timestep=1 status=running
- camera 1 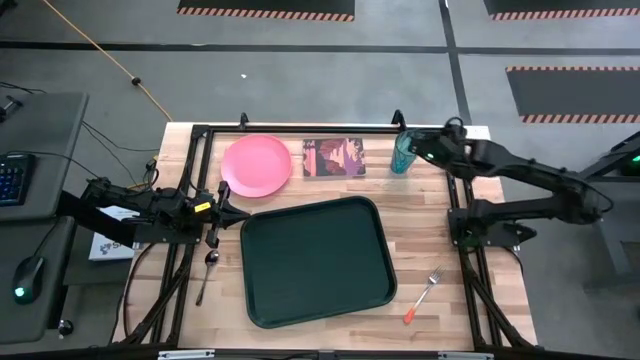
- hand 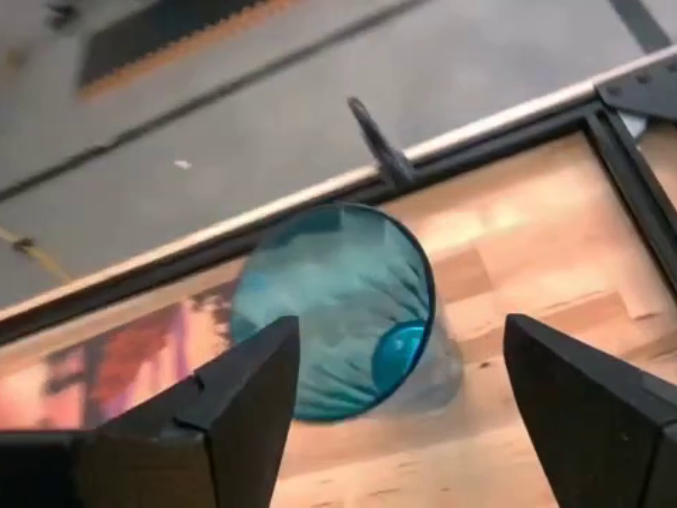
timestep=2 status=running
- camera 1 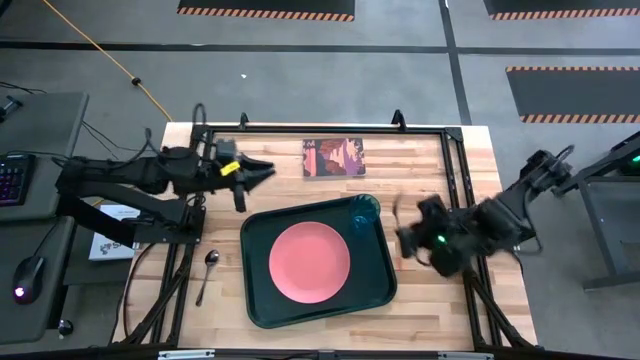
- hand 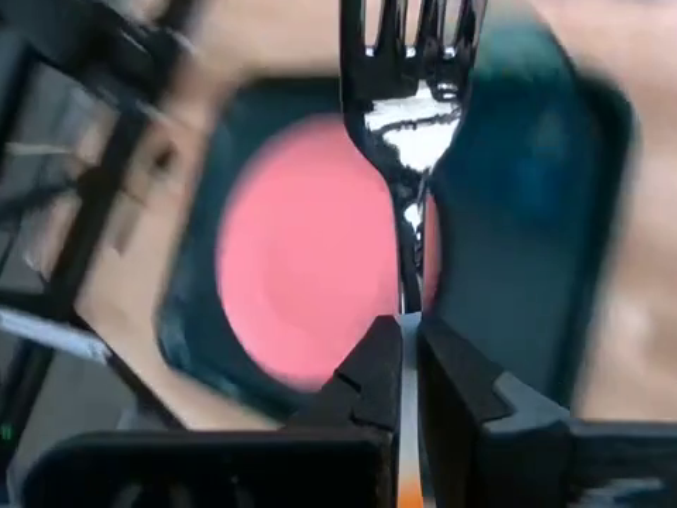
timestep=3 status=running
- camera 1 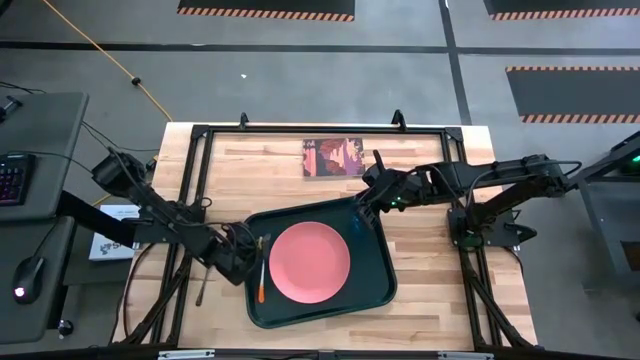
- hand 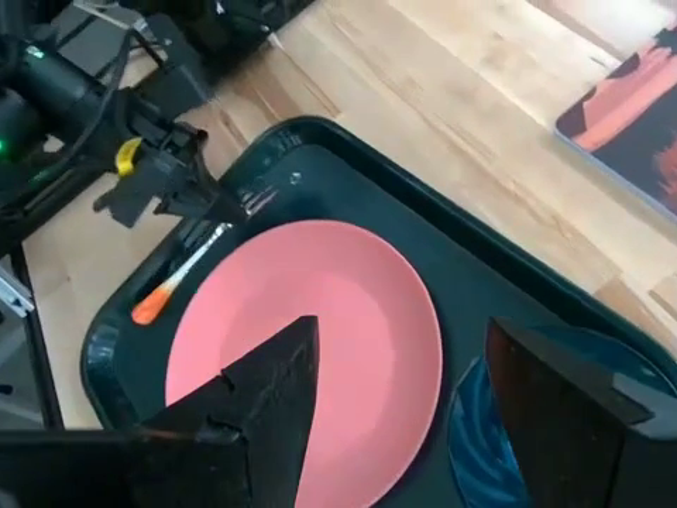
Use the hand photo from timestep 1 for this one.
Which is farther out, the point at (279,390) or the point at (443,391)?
The point at (443,391).

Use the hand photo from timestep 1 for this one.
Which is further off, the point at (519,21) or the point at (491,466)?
The point at (519,21).

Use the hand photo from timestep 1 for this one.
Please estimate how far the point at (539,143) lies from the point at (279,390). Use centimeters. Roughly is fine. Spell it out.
Thirty-two centimetres.

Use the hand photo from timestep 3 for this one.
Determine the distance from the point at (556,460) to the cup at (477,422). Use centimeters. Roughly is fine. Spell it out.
Twenty-seven centimetres.

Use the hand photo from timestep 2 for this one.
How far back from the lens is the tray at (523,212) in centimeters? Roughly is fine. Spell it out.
Thirty-five centimetres.

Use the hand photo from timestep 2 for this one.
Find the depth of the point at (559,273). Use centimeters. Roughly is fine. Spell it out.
Thirty-three centimetres.

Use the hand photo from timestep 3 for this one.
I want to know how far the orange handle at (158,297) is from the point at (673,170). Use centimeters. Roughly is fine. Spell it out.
Forty-seven centimetres.

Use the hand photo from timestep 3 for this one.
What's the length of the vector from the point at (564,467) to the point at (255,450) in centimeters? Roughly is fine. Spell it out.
Five centimetres.

